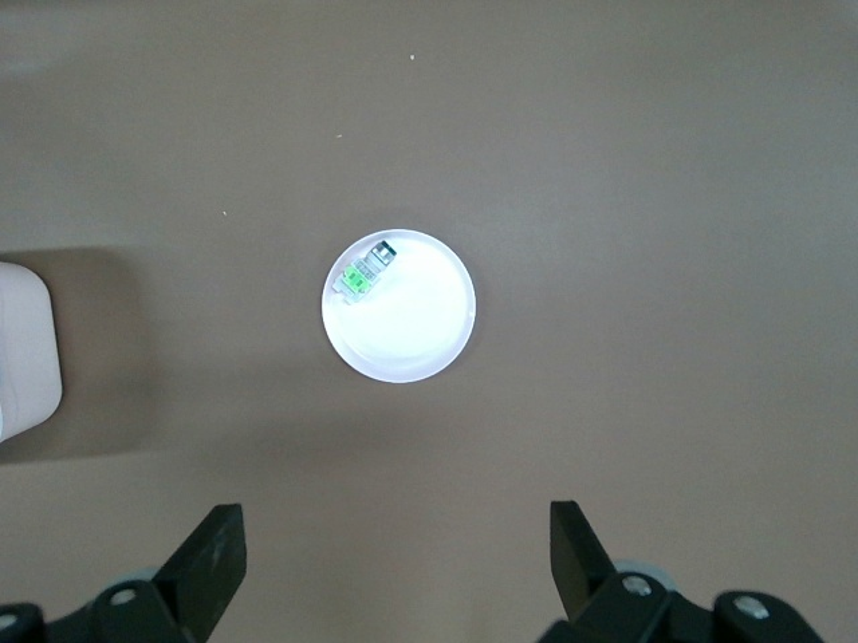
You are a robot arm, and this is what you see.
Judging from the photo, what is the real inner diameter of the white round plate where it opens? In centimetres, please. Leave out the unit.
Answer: 17.3
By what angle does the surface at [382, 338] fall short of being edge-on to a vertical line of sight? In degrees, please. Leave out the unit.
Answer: 89
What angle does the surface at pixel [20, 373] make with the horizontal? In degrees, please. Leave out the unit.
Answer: 79
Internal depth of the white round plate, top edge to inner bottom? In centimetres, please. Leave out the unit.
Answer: 1.4
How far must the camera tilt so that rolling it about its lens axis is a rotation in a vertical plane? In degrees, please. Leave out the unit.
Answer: 86
